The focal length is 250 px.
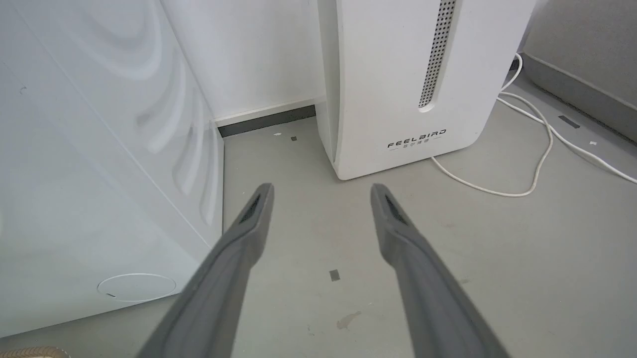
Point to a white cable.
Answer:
(507, 194)

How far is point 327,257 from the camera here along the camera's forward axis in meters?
0.496

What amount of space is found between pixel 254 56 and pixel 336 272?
0.611m

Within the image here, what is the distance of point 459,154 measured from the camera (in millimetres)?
640

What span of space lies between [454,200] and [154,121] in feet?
1.979

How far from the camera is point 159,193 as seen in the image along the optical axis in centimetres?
33.0

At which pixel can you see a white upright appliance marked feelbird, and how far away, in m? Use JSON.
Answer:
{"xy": [388, 74], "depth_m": 0.413}

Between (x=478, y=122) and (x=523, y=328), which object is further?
(x=478, y=122)

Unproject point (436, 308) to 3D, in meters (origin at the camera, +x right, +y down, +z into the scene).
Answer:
(0.030, 0.034, 0.062)

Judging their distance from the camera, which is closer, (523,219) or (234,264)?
(234,264)

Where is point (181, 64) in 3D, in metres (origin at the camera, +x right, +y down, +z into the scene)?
(-0.329, -0.273, 0.585)

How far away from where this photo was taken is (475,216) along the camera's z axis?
517 millimetres

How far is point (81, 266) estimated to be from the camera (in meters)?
0.320

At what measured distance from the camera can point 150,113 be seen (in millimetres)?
364

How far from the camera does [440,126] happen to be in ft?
1.773

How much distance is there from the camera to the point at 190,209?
41.4 cm

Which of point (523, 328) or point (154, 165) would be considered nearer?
point (154, 165)

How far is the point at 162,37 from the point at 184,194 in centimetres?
35.5

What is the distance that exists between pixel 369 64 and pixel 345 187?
12.00 inches
